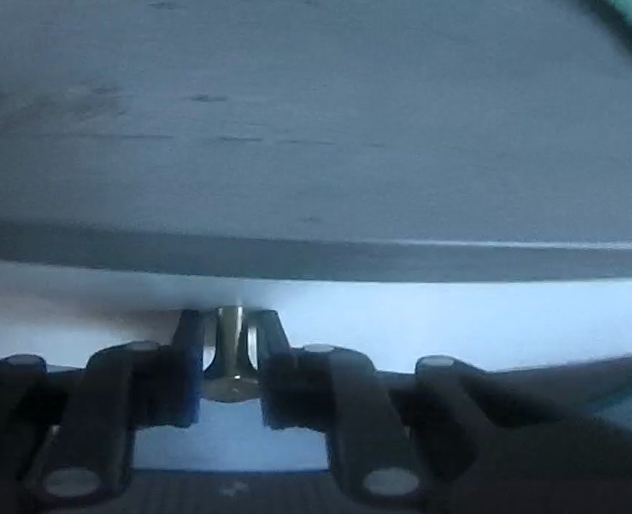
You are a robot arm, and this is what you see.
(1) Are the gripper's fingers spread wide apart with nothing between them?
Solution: No, a knob is between them.
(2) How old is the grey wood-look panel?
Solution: The photo can't show its age.
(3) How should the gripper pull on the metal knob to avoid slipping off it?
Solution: Hold it firmly around its narrow middle and pull slowly and straight.
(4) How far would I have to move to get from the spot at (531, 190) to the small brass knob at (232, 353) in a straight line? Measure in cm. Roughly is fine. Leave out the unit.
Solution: 8
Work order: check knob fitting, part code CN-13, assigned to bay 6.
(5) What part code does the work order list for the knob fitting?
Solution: The work order lists part code CN-13.
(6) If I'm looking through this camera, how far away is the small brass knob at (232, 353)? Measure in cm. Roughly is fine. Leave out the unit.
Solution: 10
